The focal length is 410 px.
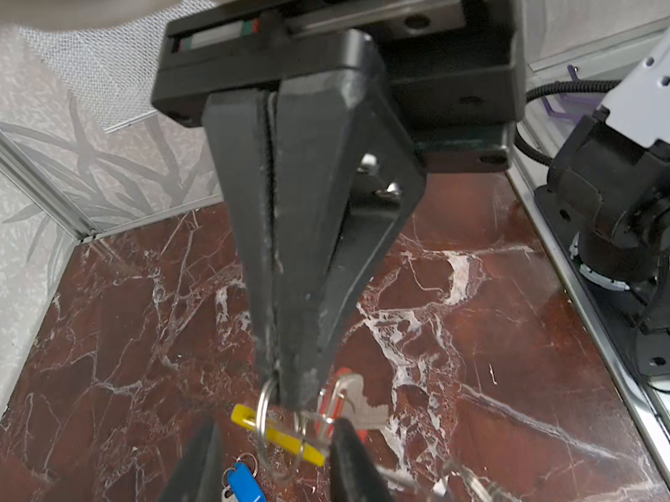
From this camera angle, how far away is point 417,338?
1.442 feet

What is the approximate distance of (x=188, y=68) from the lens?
0.110 m

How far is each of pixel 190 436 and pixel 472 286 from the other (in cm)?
33.3

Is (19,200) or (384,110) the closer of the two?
(384,110)

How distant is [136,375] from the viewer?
0.507m

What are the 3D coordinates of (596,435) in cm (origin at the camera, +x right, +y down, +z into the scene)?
(19.4, 12.8, 36.2)

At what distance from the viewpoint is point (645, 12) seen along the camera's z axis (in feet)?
1.907

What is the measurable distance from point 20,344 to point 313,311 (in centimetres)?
70.3

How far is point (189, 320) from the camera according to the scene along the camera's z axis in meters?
0.532

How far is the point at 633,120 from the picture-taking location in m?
0.299

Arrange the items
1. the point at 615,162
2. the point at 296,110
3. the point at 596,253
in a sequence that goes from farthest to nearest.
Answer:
1. the point at 596,253
2. the point at 615,162
3. the point at 296,110

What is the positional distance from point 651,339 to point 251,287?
385 mm

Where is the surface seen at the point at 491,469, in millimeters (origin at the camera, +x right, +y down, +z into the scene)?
(119, 159, 366)

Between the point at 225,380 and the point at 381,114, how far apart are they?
42.8 cm

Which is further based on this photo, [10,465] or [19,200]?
[19,200]

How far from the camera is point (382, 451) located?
393mm

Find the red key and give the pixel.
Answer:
(351, 404)

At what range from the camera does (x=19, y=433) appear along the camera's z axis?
50.6 cm
